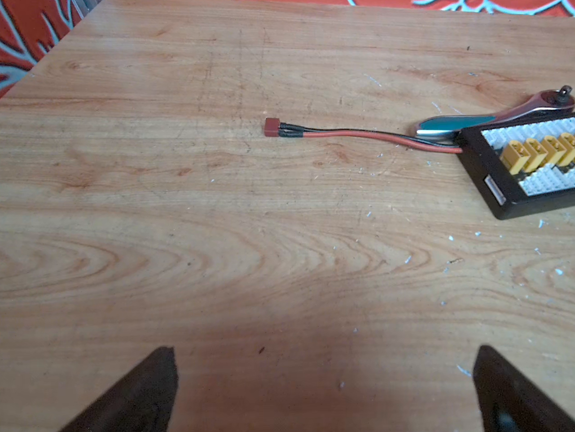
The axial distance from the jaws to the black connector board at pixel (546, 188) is 11.2 centimeters.
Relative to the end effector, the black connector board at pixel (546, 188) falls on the right.
